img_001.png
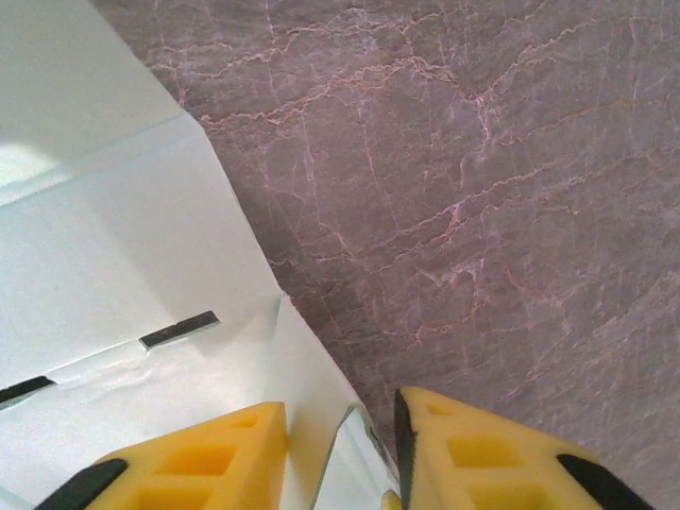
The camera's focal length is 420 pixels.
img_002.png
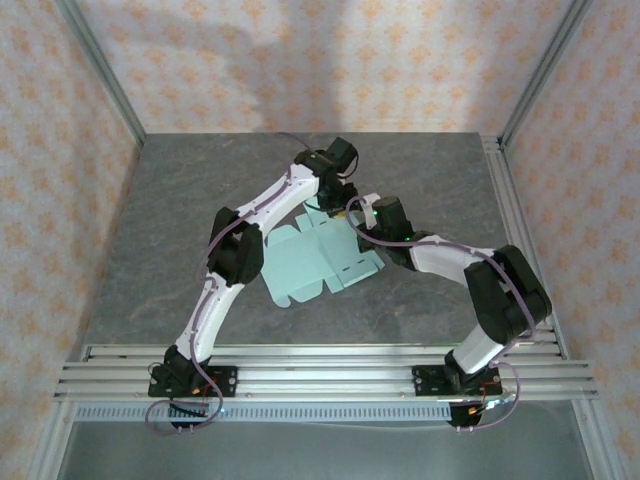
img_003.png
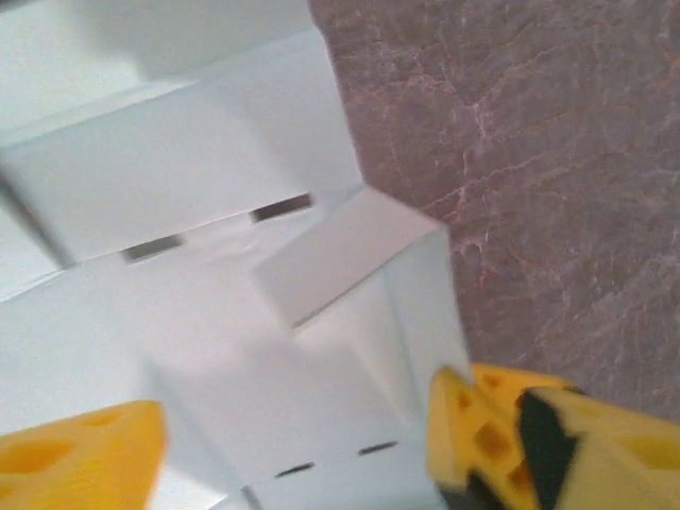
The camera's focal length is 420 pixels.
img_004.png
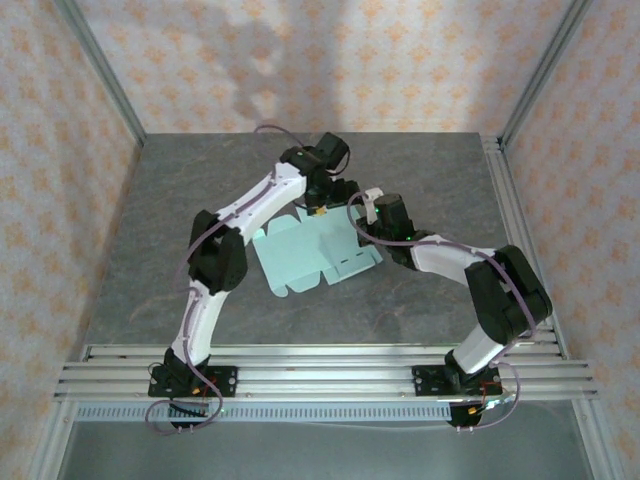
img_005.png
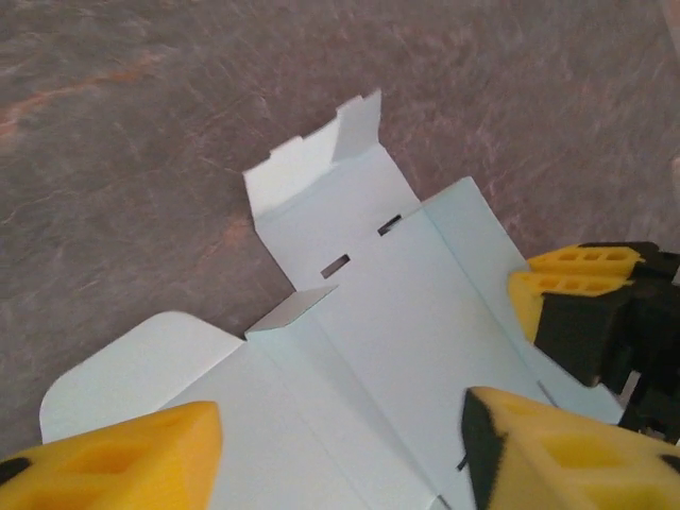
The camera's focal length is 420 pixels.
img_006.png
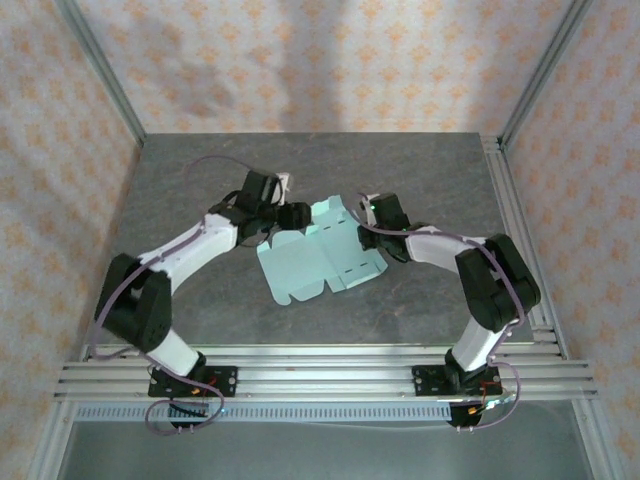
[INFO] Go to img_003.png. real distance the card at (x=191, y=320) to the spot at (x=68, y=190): 74 mm
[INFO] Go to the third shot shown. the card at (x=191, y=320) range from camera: 192 mm
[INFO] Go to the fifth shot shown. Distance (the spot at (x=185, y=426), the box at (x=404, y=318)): 193 mm
